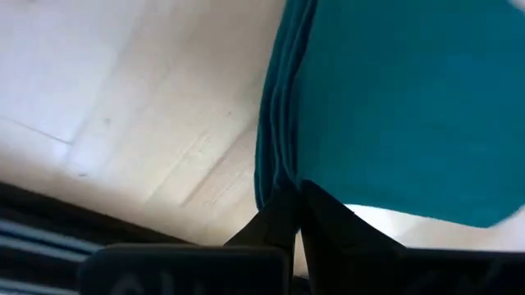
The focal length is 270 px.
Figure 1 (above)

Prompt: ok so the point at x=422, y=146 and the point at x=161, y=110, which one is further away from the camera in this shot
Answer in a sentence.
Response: When the point at x=422, y=146 and the point at x=161, y=110 are compared by camera distance, the farther is the point at x=422, y=146.

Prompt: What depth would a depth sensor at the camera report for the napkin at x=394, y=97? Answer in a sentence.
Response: From where the picture was taken, the napkin at x=394, y=97 is about 5.4 inches away.

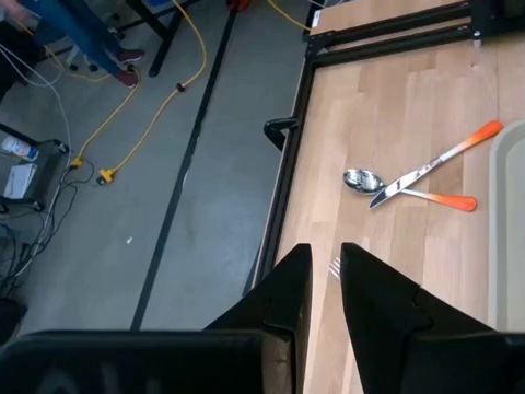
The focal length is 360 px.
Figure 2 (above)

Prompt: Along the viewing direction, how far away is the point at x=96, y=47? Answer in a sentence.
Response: The camera sees the point at x=96, y=47 at a depth of 109.6 inches.

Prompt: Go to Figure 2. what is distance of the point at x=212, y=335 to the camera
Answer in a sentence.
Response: By my estimate, the point at x=212, y=335 is 1.4 inches from the camera.

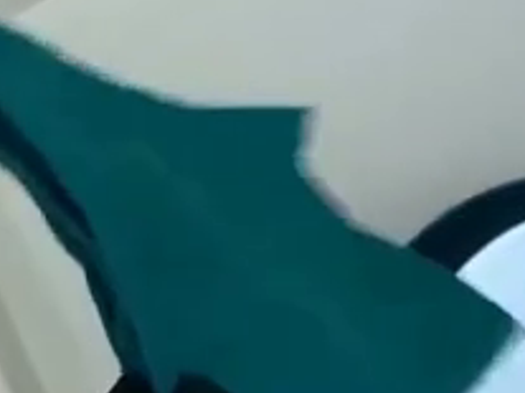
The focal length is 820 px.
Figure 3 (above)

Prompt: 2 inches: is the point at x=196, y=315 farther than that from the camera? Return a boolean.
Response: True

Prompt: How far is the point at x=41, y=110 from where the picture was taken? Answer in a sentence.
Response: The point at x=41, y=110 sits 4.6 inches from the camera.

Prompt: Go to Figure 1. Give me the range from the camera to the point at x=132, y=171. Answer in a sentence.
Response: The distance from the camera to the point at x=132, y=171 is 5.8 inches.

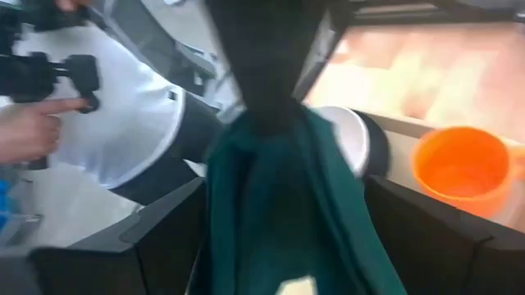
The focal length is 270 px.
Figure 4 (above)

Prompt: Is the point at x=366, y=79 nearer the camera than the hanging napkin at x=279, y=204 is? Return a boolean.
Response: False

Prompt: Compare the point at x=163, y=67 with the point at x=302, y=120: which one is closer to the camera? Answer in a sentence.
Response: Out of the point at x=163, y=67 and the point at x=302, y=120, closest to the camera is the point at x=302, y=120.

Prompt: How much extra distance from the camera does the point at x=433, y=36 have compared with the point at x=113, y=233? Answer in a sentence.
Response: Along the viewing axis, the point at x=433, y=36 lies beyond the point at x=113, y=233 by 16.4 inches.

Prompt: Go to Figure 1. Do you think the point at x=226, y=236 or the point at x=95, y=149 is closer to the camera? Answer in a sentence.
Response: In the depth comparison of the point at x=226, y=236 and the point at x=95, y=149, the closer one is the point at x=95, y=149.

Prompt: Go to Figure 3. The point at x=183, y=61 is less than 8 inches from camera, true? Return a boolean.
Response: False

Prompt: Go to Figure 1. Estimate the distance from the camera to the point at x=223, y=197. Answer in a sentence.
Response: Seen from the camera, the point at x=223, y=197 lies at a depth of 6.7 inches.

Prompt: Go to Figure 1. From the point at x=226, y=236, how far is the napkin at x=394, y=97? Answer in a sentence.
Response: The real-world distance between the point at x=226, y=236 and the napkin at x=394, y=97 is approximately 5.7 inches.

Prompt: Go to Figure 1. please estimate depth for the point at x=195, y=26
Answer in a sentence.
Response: The distance between the lens and the point at x=195, y=26 is 4.3 inches.

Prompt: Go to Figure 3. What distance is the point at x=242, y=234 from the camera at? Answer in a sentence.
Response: In camera coordinates, the point at x=242, y=234 has a depth of 5.1 inches.

